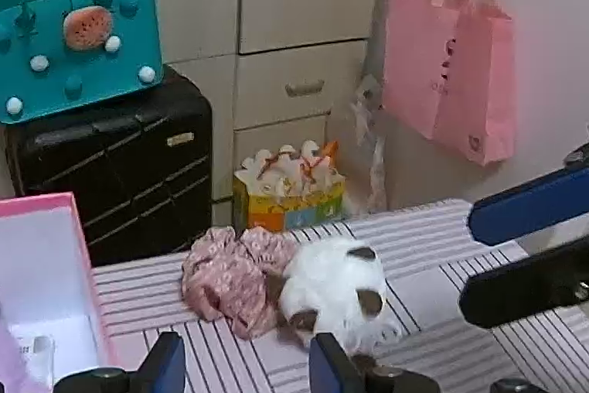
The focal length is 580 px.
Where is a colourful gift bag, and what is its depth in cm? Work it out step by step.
Position in the image: (288, 195)
Edge pixels: (235, 197), (343, 177)
Apparent span = √((343 − 235)² + (197 − 177)²) = 110 px
Physical span ≈ 26.2 cm
Depth = focal length × physical span ÷ apparent span = 580 × 26.2 ÷ 110 = 138.1 cm
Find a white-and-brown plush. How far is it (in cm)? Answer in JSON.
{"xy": [335, 295], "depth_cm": 36.8}
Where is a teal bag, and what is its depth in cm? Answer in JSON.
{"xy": [68, 52], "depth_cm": 86.2}
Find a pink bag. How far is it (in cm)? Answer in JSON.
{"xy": [454, 75], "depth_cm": 97.8}
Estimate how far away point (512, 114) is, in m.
0.923
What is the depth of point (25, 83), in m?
0.860
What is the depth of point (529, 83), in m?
0.885
